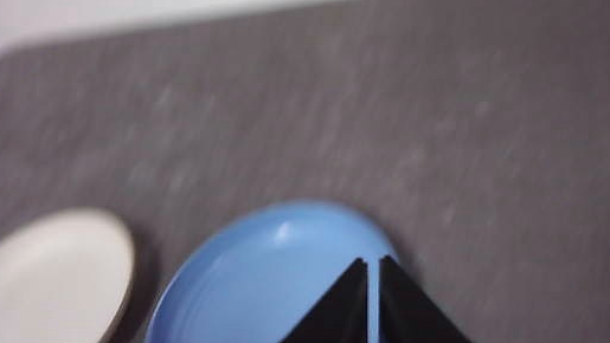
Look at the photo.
<question>Move the end effector until it points at the blue plate at <238, 296> — how far in each direction, sideways and vertical (cm)?</question>
<answer>Left 10.6 cm, down 19.6 cm.</answer>
<question>if the hand moves 50 cm straight ahead, does it still fall short of the blue plate at <238, 296>
Yes or no?</question>
<answer>No.</answer>
